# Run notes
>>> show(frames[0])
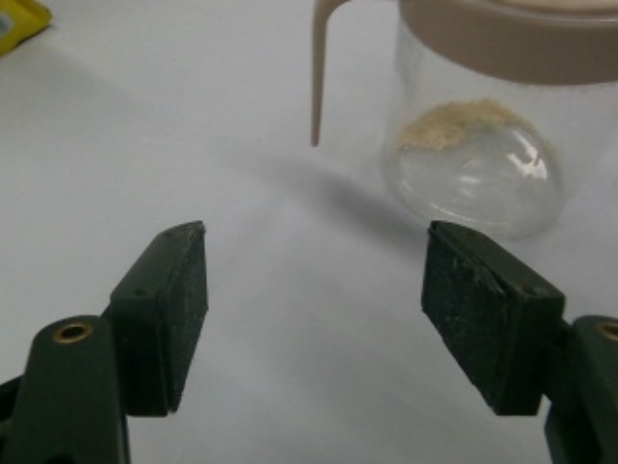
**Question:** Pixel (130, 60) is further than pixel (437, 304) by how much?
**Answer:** 16.6 cm

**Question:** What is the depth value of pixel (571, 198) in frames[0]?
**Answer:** 17.5 cm

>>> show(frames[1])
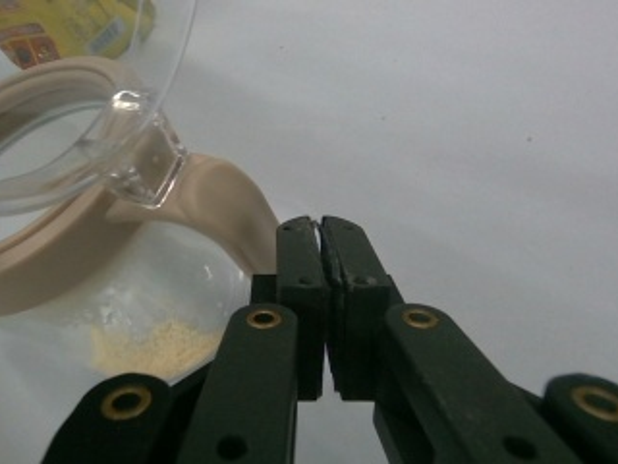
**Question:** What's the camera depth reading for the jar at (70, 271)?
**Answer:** 9.2 cm

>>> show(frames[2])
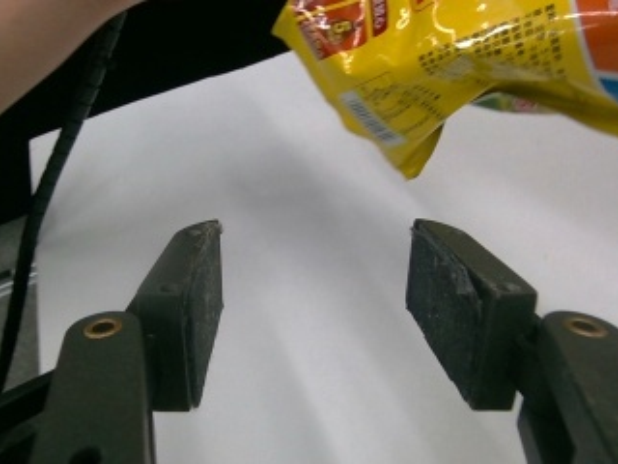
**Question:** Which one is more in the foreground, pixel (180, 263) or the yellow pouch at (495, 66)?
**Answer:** pixel (180, 263)

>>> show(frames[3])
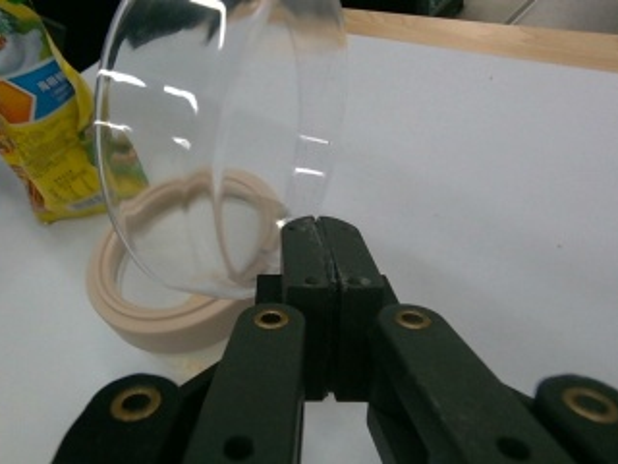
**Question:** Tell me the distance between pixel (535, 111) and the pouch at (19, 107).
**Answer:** 33.7 cm

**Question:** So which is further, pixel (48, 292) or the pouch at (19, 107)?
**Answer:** pixel (48, 292)

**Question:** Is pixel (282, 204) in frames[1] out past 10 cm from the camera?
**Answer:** yes

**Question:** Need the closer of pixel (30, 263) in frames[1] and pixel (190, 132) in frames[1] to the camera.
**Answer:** pixel (30, 263) in frames[1]

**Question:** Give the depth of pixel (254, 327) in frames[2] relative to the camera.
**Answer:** 22.3 cm

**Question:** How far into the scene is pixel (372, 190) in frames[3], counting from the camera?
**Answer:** 28.3 cm

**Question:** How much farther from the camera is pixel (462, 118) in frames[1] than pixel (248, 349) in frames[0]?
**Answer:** 4.7 cm

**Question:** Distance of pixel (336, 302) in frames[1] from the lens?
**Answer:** 7.9 cm

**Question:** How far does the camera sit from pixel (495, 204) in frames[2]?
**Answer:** 26.5 cm

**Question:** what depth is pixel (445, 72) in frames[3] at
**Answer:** 35.6 cm

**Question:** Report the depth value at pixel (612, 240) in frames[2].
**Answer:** 23.7 cm

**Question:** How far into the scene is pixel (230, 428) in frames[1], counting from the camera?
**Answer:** 4.8 cm

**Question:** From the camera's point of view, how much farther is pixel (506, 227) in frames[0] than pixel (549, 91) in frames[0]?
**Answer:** 5.7 cm

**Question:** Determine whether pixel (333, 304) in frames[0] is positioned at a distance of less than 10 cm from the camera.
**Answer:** no

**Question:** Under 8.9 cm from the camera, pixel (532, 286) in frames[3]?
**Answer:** no

